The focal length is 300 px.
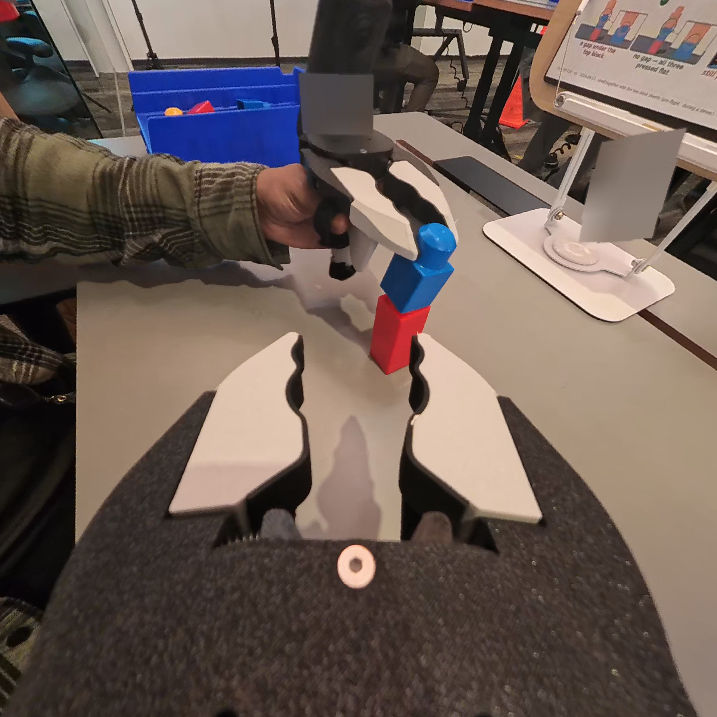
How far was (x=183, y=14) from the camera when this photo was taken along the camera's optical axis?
10.510ft

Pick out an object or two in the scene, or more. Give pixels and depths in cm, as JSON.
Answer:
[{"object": "table", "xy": [194, 349], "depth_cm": 29.3}]

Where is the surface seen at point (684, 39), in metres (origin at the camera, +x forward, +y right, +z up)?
(0.263, 0.285, 0.279)

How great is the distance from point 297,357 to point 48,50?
2718mm

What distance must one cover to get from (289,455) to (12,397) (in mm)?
342

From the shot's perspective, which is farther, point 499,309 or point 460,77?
point 460,77

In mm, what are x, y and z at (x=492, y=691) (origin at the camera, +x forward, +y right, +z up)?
(38, 17, -42)

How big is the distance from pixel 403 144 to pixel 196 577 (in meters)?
0.78

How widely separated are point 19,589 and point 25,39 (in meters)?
2.69

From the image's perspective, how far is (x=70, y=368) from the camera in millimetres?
323

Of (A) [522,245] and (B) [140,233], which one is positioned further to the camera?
(A) [522,245]

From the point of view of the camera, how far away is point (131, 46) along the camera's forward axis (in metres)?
3.20

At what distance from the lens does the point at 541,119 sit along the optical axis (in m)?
2.42

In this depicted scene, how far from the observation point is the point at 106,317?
30.8 cm

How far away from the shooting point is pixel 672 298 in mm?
390

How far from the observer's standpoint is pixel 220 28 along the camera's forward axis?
3.40 m

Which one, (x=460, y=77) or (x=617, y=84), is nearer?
(x=617, y=84)

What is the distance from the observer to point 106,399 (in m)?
0.26
